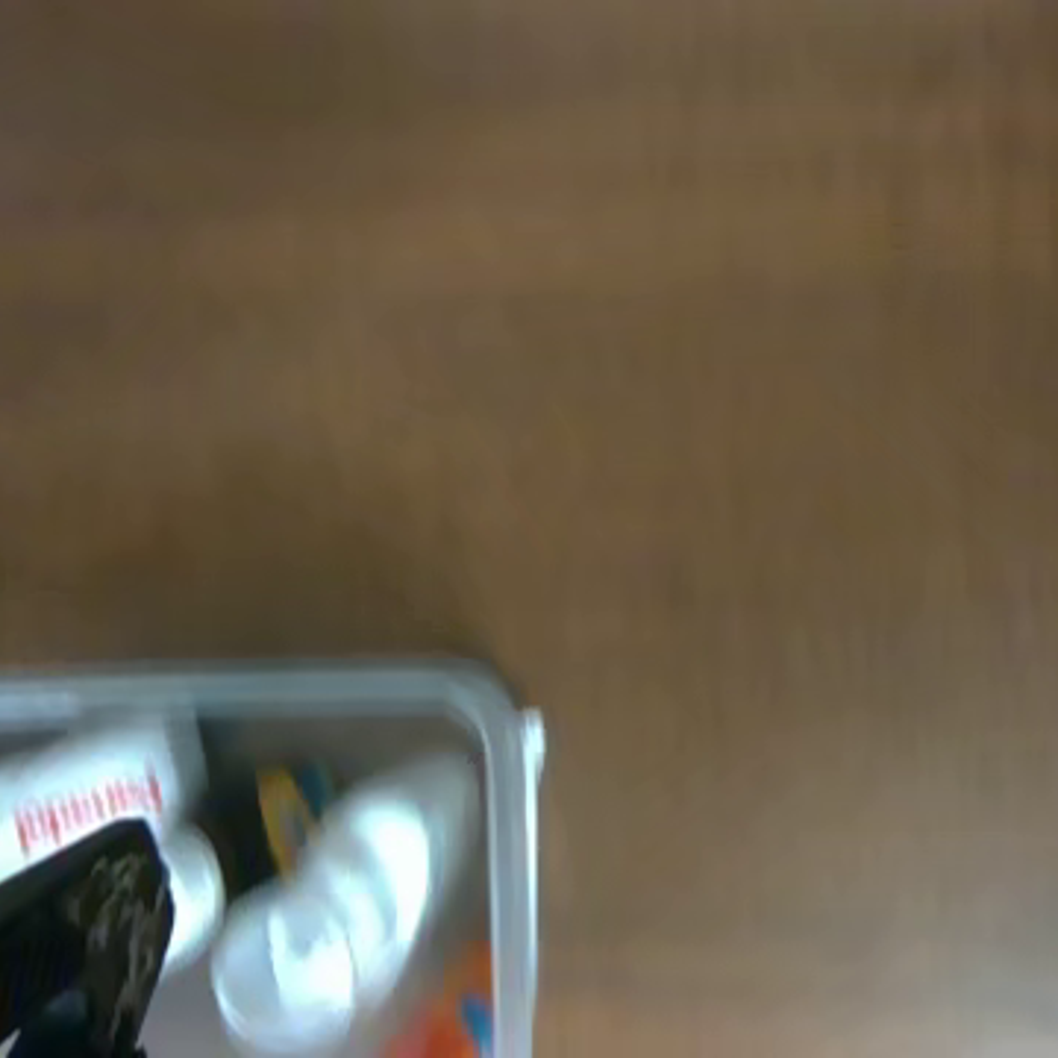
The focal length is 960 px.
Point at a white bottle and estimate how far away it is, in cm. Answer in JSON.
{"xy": [321, 936], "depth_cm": 21.2}
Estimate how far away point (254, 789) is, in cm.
34.5
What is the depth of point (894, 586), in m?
0.344
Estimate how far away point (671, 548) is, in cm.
35.0
